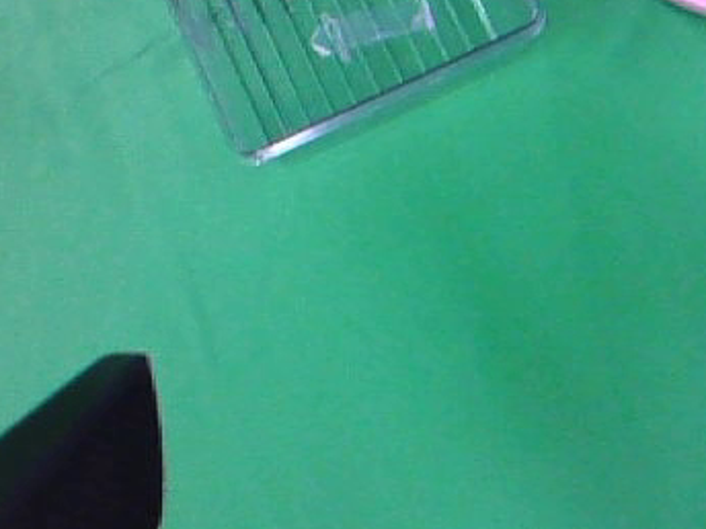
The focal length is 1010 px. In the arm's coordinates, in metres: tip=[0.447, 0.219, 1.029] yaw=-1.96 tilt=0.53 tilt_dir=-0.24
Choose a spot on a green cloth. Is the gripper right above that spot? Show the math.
Green cloth: at (438, 333)
Going straight down, the gripper lands at: (483, 344)
Offset right in the picture ≈ -0.019 m
Offset up in the picture ≈ 0.004 m
Picture right, in the arm's axes = (cos(yaw), sin(yaw)) = (cos(-1.96), sin(-1.96)) = (-0.379, -0.925)
Picture up, in the arm's axes = (-sin(yaw), cos(yaw)) = (0.925, -0.379)
Move = offset right × picture right + offset up × picture up = -0.019 × (-0.379, -0.925) + 0.004 × (0.925, -0.379) = (0.011, 0.016) m
Target = tip + move = (0.447, 0.219) + (0.011, 0.016) = (0.458, 0.235) m
Length of the move = √(0.011² + 0.016²) = 0.019 m
Lined up (within 0.02 m)? 0.019 < 0.02, so yes
